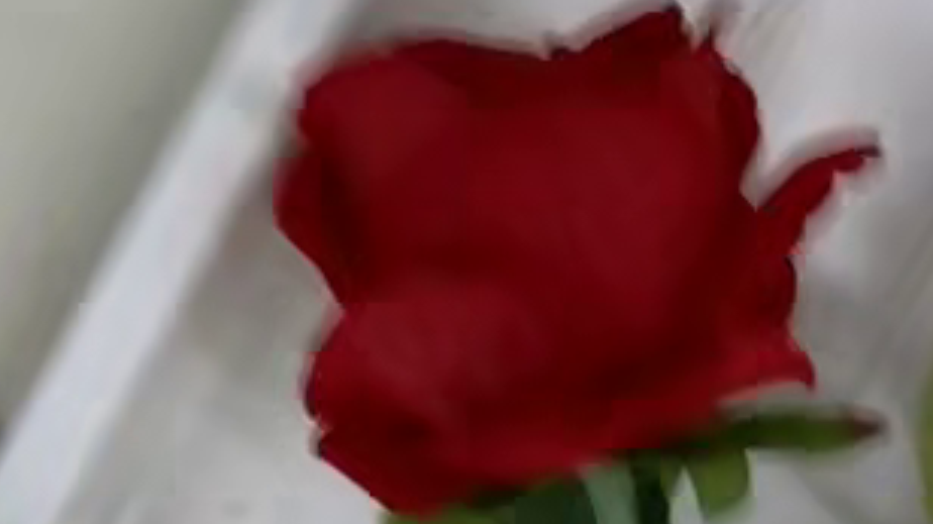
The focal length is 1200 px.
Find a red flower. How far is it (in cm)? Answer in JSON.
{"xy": [537, 265], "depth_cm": 15.0}
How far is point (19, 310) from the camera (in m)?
0.223
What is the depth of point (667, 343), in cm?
15.2
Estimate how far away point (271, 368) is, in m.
0.215
